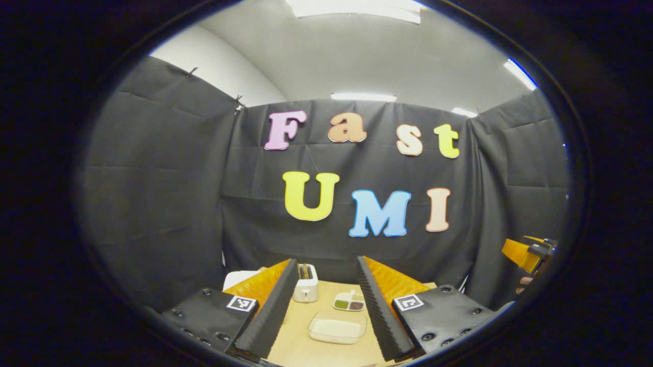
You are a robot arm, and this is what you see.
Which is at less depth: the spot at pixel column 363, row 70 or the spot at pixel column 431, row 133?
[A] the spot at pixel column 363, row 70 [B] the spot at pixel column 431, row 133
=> [B] the spot at pixel column 431, row 133
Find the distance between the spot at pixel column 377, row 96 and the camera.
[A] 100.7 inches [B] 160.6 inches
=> [A] 100.7 inches
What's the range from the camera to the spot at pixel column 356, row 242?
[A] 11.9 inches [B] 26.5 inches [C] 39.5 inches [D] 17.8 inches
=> [C] 39.5 inches
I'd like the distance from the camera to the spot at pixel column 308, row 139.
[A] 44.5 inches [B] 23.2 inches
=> [A] 44.5 inches
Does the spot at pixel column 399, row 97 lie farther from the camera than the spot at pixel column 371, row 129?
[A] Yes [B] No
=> [A] Yes
